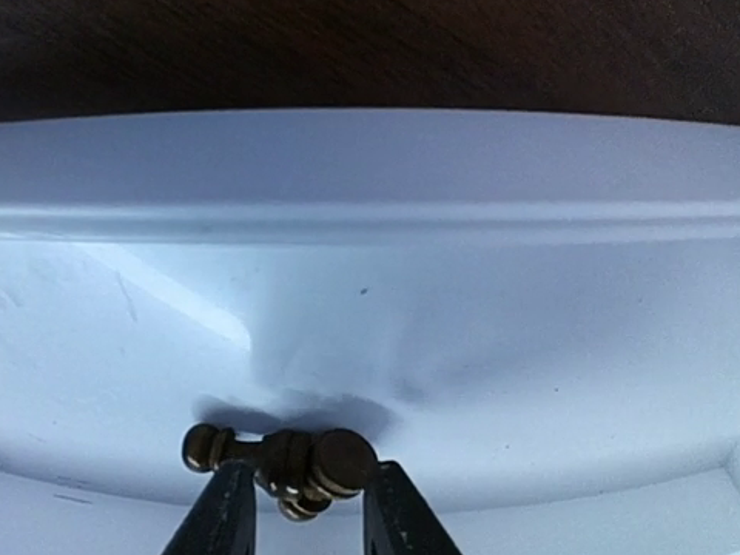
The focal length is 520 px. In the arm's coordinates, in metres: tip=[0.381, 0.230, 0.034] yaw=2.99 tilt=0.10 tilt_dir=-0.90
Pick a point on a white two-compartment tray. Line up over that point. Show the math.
White two-compartment tray: at (534, 302)
Spot straight below the gripper: (311, 460)
Gap right in the image ~ 0.044 m
Gap up in the image ~ 0.032 m
Image right, in the arm's axes = (cos(yaw), sin(yaw)) = (cos(2.99), sin(2.99)) = (-0.989, 0.151)
Image up, in the arm's axes = (-sin(yaw), cos(yaw)) = (-0.151, -0.989)
Move = gap right * image right + gap up * image up = 0.044 * (-0.989, 0.151) + 0.032 * (-0.151, -0.989) = (-0.048, -0.025) m
Target = tip + move = (0.381, 0.230) + (-0.048, -0.025) = (0.333, 0.205) m
Distance to move = sqrt((-0.048)**2 + (-0.025)**2) = 0.054 m
Lined up to begin with (within 0.02 m)? 0.054 >= 0.02, so no
